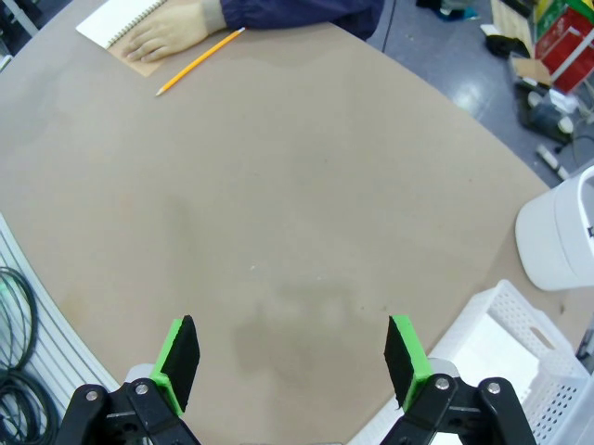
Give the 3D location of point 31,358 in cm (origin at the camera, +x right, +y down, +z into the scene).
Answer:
(-53.5, 25.7, 48.8)

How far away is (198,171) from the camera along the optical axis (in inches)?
16.34

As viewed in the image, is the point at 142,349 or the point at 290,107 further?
the point at 290,107

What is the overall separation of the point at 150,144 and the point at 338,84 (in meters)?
0.274

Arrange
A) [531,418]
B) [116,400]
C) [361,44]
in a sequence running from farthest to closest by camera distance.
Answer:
[361,44], [531,418], [116,400]

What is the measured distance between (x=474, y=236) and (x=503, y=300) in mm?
99

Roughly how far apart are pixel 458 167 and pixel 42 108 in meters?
0.687

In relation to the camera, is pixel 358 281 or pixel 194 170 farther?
pixel 194 170

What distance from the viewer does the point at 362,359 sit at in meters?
0.363

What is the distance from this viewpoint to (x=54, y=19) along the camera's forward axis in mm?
512

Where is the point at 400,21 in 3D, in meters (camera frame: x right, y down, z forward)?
(0.569, -1.156, 1.558)

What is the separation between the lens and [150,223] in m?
0.400

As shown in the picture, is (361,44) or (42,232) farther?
(361,44)

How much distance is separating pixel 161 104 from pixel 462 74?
161.0 cm

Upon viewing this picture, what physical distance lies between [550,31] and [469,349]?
2.049 meters

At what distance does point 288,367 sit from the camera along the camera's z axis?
1.187 ft

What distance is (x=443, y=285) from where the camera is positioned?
38.0 centimetres

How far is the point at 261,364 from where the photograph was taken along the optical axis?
1.190ft

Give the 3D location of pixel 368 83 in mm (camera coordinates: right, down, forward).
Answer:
(100, -209, 443)

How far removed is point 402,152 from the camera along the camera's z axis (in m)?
0.419

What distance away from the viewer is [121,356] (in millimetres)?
363

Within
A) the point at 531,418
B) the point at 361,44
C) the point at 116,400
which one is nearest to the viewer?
the point at 116,400

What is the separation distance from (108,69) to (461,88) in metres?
1.586
